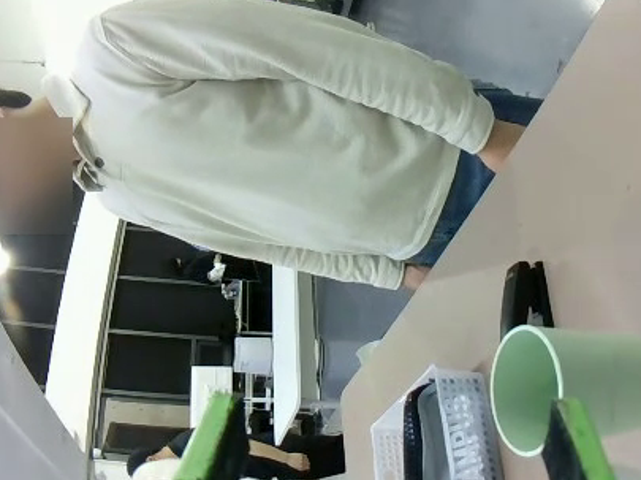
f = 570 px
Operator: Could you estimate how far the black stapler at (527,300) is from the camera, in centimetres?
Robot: The distance from the camera to the black stapler at (527,300) is 57.6 cm.
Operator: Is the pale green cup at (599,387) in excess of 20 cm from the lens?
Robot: Yes
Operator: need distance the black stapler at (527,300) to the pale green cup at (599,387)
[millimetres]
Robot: distance from the black stapler at (527,300) to the pale green cup at (599,387) is roughly 262 mm
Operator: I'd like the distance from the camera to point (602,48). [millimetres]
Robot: Relative to the camera, point (602,48) sits at a depth of 512 mm.
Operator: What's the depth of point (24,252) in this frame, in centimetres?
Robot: Point (24,252) lies at roughly 562.6 cm from the camera.
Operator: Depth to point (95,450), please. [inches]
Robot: The distance between the lens and point (95,450) is 207.6 in.
